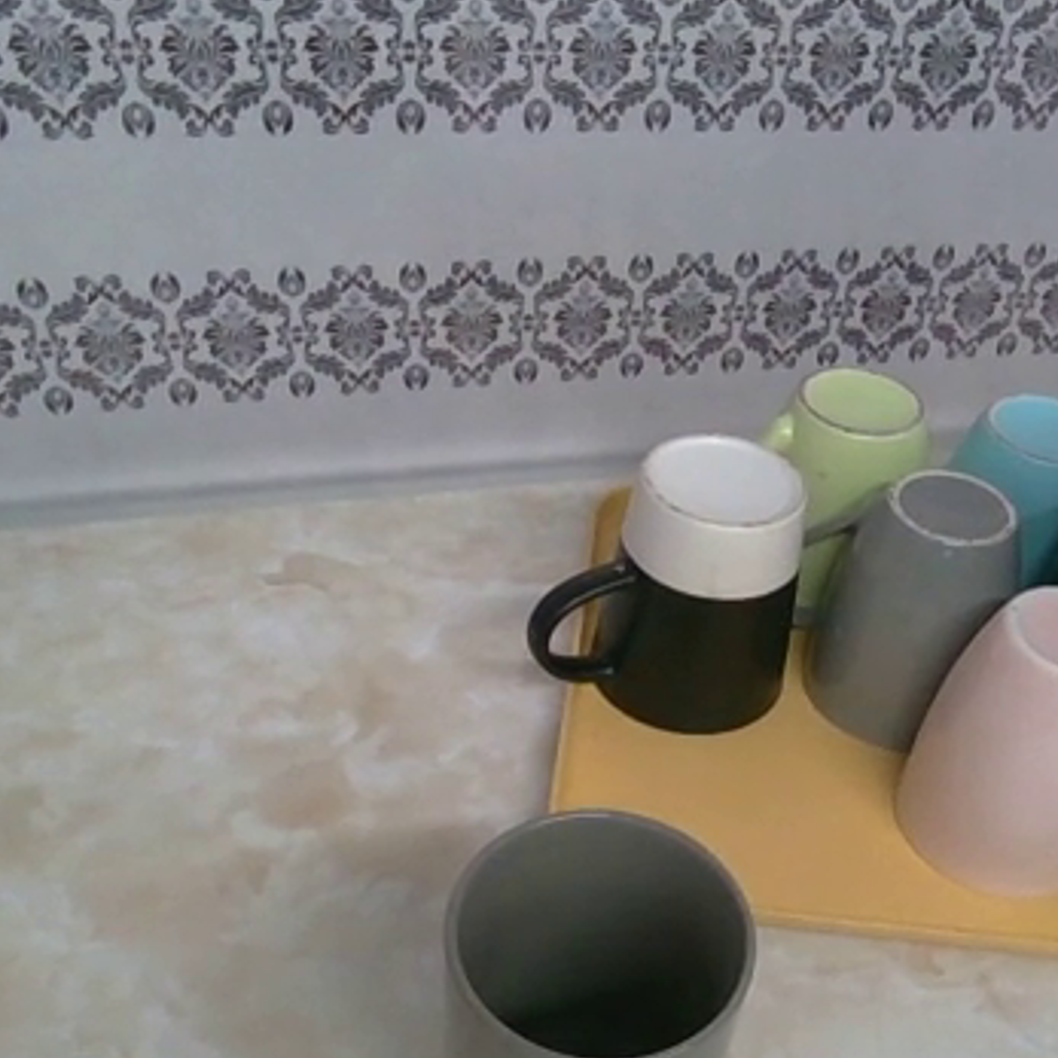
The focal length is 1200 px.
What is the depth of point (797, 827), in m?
0.485
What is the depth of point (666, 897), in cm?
34.1
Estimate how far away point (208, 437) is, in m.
0.629
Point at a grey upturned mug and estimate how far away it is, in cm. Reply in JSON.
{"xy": [913, 608], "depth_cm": 47.7}
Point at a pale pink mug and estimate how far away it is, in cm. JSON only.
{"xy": [1035, 745], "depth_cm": 42.3}
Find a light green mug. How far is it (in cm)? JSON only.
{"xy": [861, 440], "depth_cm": 51.1}
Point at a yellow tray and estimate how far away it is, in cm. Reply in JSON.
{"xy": [867, 867], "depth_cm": 47.3}
